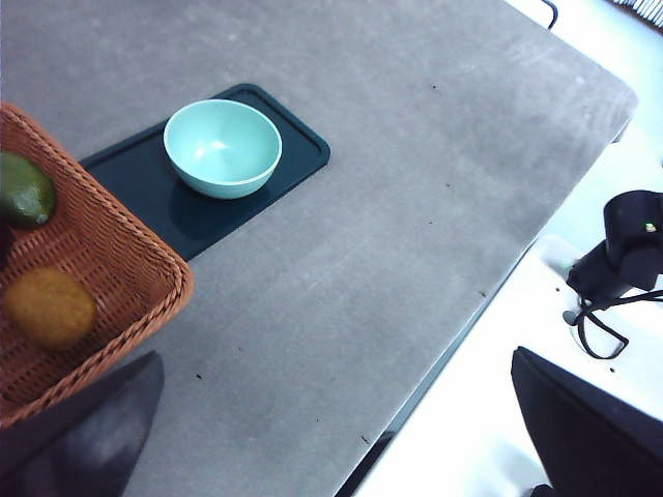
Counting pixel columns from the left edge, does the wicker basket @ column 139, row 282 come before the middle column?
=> yes
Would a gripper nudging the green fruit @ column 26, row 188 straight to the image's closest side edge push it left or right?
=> left
